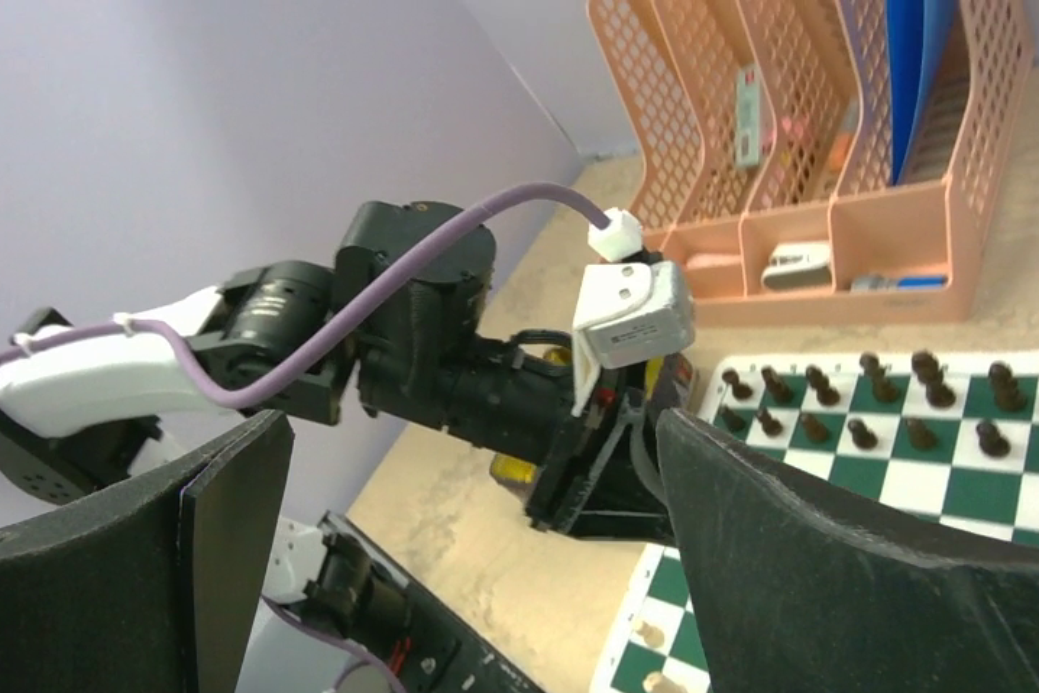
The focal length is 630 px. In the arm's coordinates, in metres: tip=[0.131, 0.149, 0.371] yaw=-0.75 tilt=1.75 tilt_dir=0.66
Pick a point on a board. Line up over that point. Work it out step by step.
Board: at (1006, 498)
Where the gripper would land: below the picture
Gap right in the picture: about 0.119 m
Gap up in the picture: about 0.139 m
Picture right, in the arm's axes = (cos(yaw), sin(yaw)) = (cos(-0.75), sin(-0.75)) = (0.732, -0.682)
Picture up, in the arm's axes = (-sin(yaw), cos(yaw)) = (0.682, 0.732)
Move = gap right * picture right + gap up * picture up = 0.119 * (0.732, -0.682) + 0.139 * (0.682, 0.732) = (0.182, 0.021) m
Goal = tip + move = (0.131, 0.149) + (0.182, 0.021) = (0.313, 0.170) m
Length of the move = sqrt(0.182^2 + 0.021^2) = 0.183 m
Already lined up (within 0.02 m)? 0.183 >= 0.02, so no
